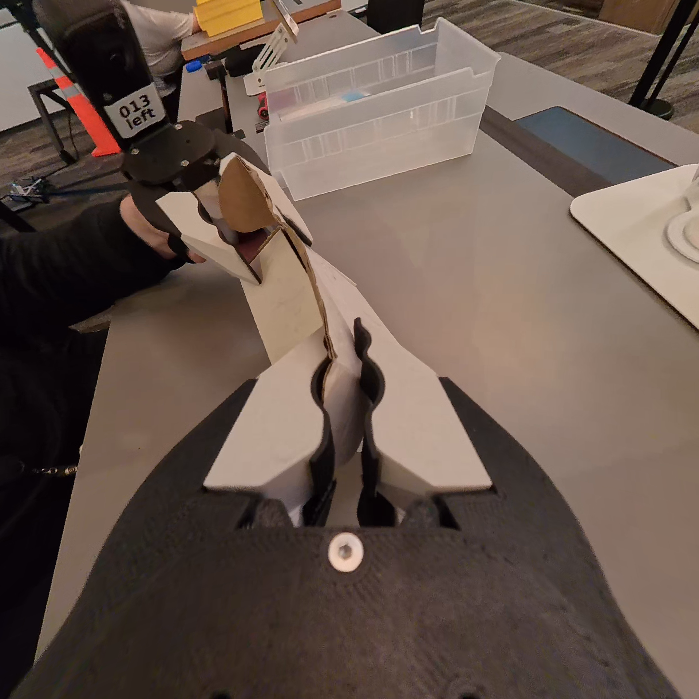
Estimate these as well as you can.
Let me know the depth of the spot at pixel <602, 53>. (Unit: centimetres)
It's roughly 206.6cm from the lens.

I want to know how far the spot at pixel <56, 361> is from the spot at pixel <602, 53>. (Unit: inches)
roughly 136.0in

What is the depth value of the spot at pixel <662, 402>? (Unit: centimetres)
21.3cm, roughly.

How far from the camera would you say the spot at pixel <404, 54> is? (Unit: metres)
0.464m, roughly.

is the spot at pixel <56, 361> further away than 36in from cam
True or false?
False.

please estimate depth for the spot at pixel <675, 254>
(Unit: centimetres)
27.1cm or so.

